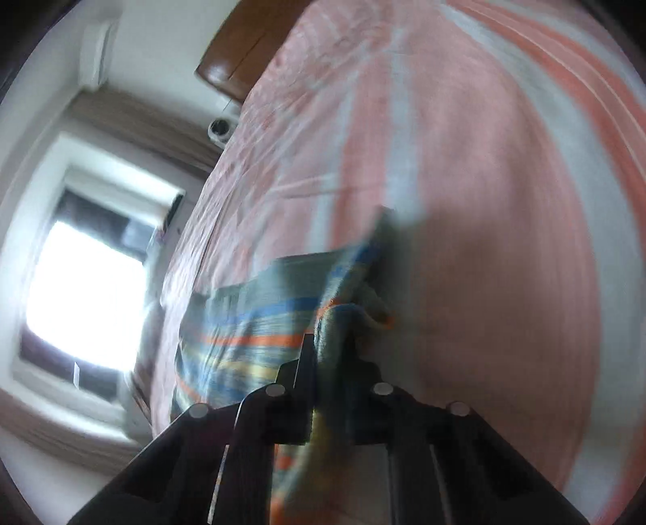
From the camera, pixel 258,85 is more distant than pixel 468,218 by 40.6 inches.
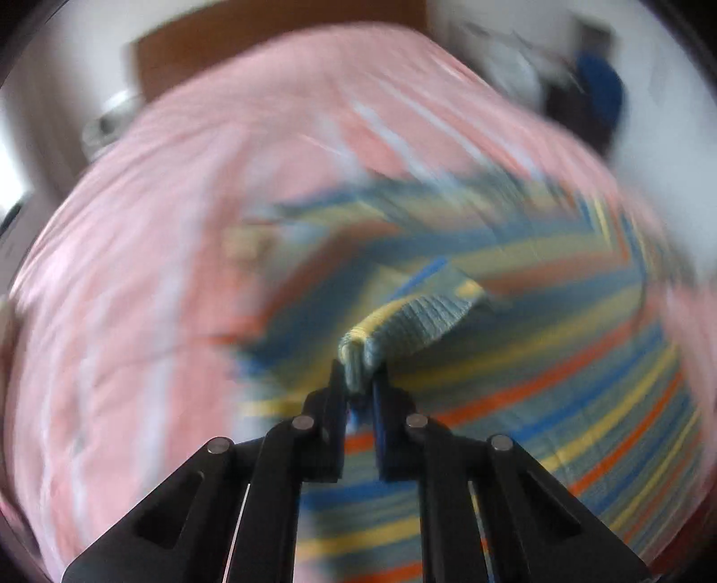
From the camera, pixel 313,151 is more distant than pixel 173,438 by 8.2 inches.
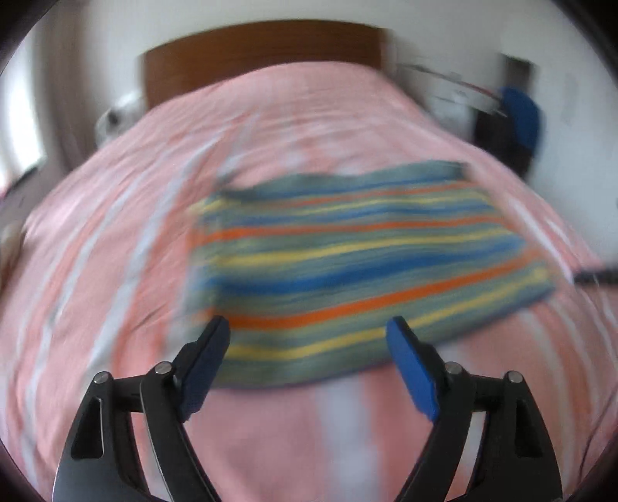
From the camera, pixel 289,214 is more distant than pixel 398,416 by 5.6 inches.
